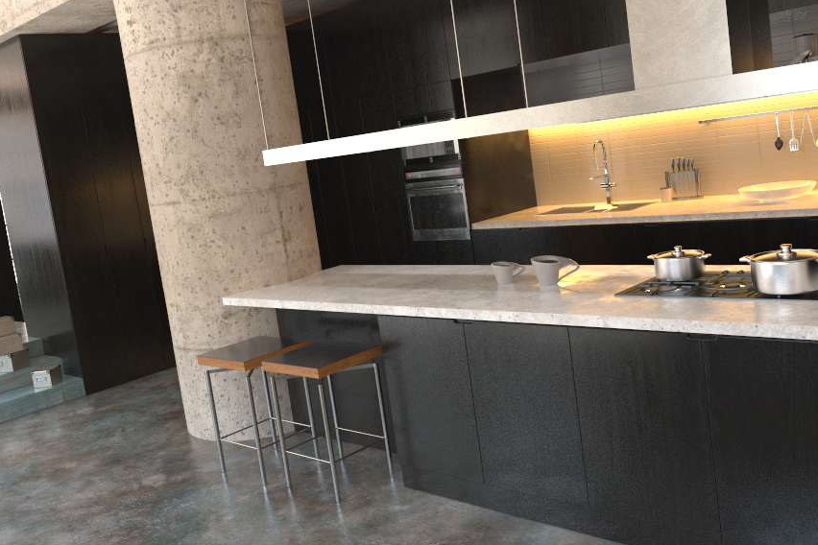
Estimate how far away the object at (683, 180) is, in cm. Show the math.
Edges: (683, 157), (683, 196)
Actual size ≈ 31.2 cm
Size in the image = 196 − 157 = 39 px
Focal length ≈ 850 px
Depth = focal length × actual size ÷ size in the image = 850 × 31.2 ÷ 39 = 680.0 cm
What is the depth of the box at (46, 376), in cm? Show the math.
Edges: (32, 379), (61, 374)
Actual size ≈ 25.4 cm
Size in the image = √((61 − 32)² + (379 − 374)²) = 29 px
Depth = focal length × actual size ÷ size in the image = 850 × 25.4 ÷ 29 = 744.5 cm
